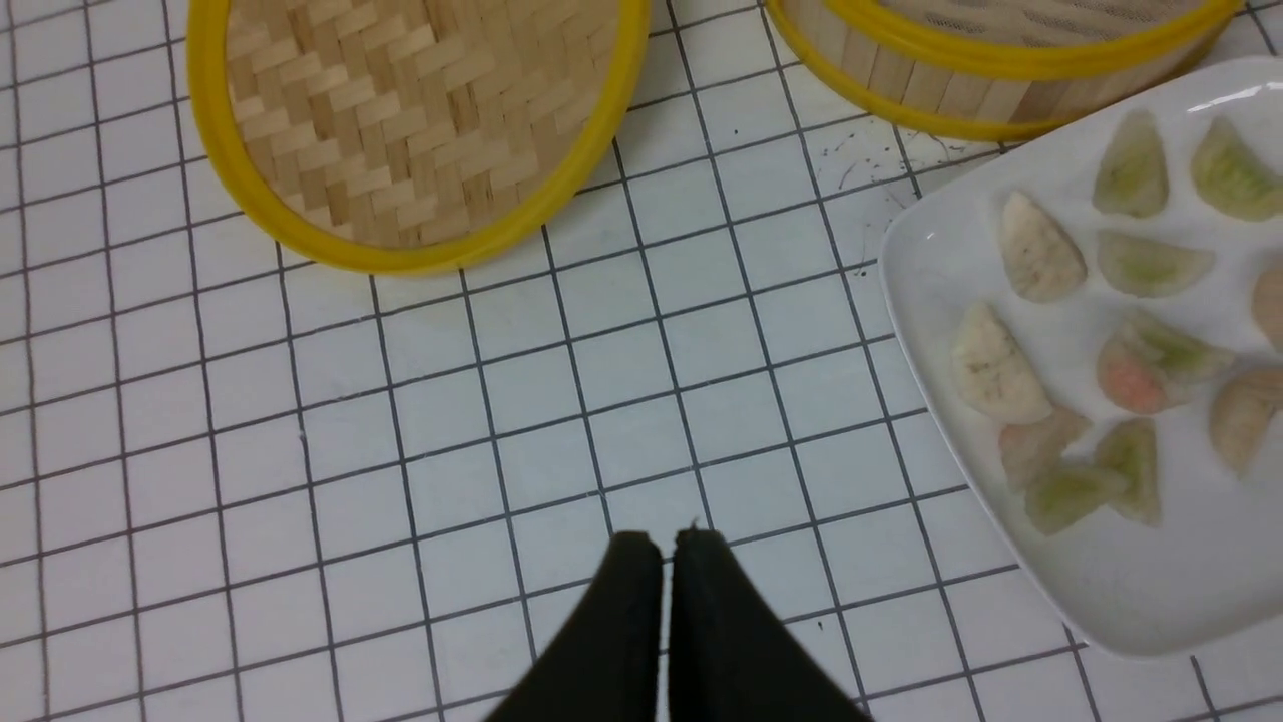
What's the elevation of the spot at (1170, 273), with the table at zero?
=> 1.9 cm
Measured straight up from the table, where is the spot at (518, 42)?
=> 3.4 cm
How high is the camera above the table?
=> 43.6 cm
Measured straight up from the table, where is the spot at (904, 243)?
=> 2.2 cm
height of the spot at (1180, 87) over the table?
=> 2.4 cm
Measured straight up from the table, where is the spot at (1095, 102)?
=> 2.3 cm
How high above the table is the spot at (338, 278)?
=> 0.0 cm
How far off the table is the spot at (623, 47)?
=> 7.1 cm
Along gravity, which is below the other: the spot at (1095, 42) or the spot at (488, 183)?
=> the spot at (488, 183)
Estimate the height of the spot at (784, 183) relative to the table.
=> 0.0 cm
